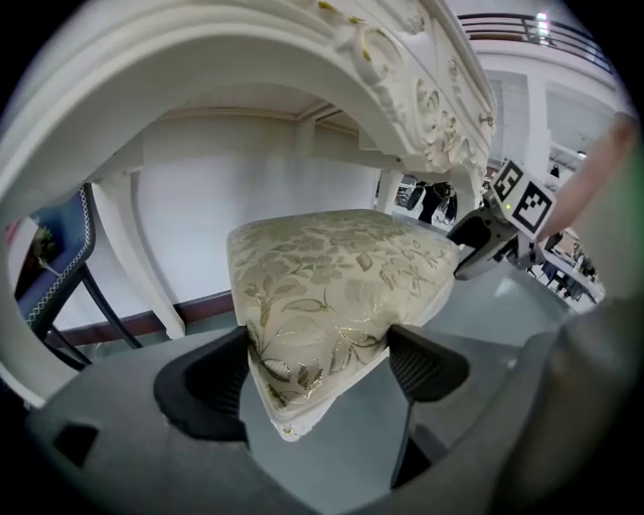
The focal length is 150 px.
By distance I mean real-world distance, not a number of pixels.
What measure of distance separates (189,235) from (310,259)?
44.2 centimetres

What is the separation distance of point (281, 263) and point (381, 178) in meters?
0.671

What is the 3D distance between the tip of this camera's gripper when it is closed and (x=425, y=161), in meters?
0.168

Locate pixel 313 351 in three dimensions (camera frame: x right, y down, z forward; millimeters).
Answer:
(-4, 45, 63)

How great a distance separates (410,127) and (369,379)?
0.547 m

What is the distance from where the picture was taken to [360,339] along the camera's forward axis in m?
0.070

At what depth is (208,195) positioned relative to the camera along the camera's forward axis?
33.5cm

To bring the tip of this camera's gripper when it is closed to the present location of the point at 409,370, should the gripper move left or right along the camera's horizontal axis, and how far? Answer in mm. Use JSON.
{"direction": "right", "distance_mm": 35}

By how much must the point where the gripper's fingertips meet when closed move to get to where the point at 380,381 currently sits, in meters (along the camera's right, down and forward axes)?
(0.166, 0.325, 0.245)

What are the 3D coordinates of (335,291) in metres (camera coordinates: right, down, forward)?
(0.008, 0.022, 0.088)

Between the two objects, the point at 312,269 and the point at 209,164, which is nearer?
the point at 312,269

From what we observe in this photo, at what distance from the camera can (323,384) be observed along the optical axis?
0.203 ft

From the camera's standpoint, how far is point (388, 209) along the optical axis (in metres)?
0.651

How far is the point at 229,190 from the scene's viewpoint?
36.3 cm

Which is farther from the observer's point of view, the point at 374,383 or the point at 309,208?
the point at 309,208

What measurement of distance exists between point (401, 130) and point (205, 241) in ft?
1.654

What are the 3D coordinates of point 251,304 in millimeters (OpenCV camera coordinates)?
(-41, 29, 81)

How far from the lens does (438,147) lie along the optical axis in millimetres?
103

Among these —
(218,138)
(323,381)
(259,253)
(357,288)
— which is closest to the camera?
(323,381)

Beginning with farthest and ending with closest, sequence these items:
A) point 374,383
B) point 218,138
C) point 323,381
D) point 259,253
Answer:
1. point 374,383
2. point 218,138
3. point 259,253
4. point 323,381

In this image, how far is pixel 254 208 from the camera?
428mm

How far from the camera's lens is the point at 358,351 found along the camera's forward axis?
0.069 m

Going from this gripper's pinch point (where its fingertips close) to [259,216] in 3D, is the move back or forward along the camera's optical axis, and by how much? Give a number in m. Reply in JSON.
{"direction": "forward", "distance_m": 0.339}

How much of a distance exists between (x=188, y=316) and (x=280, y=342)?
0.620 m

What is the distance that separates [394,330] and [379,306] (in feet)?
0.053

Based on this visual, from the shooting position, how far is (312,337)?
6.6 centimetres

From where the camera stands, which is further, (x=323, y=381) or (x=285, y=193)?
(x=285, y=193)
